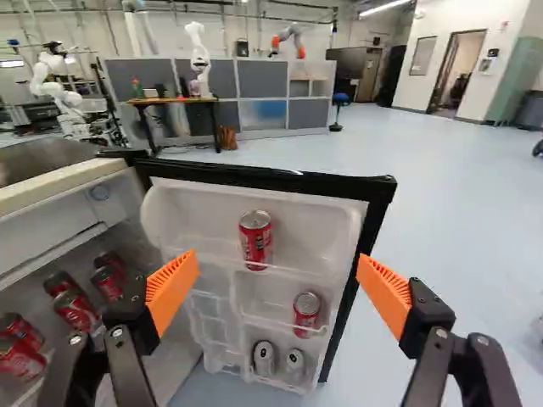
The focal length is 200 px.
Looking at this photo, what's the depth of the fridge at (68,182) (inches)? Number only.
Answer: 12.5
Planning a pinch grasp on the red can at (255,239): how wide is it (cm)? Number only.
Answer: 5.2
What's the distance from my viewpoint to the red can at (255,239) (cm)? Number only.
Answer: 33.8
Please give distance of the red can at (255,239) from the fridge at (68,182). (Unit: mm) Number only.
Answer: 313
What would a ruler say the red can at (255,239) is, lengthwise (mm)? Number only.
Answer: 111
